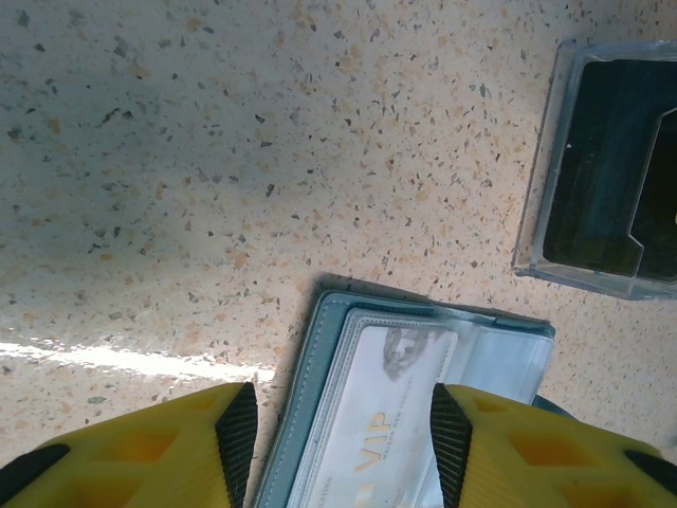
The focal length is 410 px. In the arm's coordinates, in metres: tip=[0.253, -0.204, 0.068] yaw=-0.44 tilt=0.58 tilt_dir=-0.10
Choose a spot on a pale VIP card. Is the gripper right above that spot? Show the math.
Pale VIP card: pixel (379, 433)
Going straight down, the gripper lands at: (256, 312)
Error right in the picture ≈ 0.043 m
Error up in the picture ≈ -0.059 m
Picture right, in the arm's axes = (cos(yaw), sin(yaw)) = (cos(-0.44), sin(-0.44)) = (0.905, -0.426)
Picture up, in the arm's axes = (-sin(yaw), cos(yaw)) = (0.426, 0.905)
Move = error right · picture right + error up · picture up = 0.043 · (0.905, -0.426) + (-0.059) · (0.426, 0.905) = (0.014, -0.072) m
Target = tip + move = (0.253, -0.204) + (0.014, -0.072) = (0.267, -0.276) m
Distance to move = √(0.014² + (-0.072)²) = 0.073 m
Lined up (within 0.02 m)? 0.073 ≥ 0.02, so no
